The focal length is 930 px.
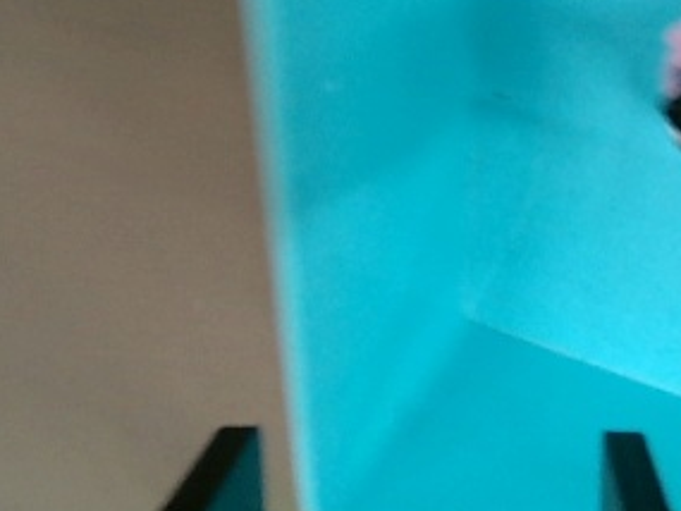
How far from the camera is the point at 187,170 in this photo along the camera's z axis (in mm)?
404

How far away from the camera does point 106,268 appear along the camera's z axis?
0.485m

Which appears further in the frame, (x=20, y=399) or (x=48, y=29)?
(x=20, y=399)

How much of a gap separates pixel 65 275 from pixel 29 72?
0.428 ft

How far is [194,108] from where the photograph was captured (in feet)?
1.235

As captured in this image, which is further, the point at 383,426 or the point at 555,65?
the point at 383,426

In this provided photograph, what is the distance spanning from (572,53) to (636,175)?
0.156ft

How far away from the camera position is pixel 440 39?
0.861 feet

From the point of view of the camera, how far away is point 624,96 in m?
0.274

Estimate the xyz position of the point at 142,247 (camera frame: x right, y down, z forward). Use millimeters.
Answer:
(-91, -5, 458)

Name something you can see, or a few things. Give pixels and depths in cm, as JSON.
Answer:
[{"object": "turquoise bin", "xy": [371, 282], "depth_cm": 28.4}]

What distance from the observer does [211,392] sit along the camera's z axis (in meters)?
0.516

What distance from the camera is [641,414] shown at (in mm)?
339

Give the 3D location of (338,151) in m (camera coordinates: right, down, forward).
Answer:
(0.000, -0.027, 0.237)

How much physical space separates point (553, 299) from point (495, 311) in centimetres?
2.7

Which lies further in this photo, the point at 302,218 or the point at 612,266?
the point at 612,266

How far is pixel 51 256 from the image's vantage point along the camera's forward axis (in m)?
0.504

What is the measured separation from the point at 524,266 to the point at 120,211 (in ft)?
0.655
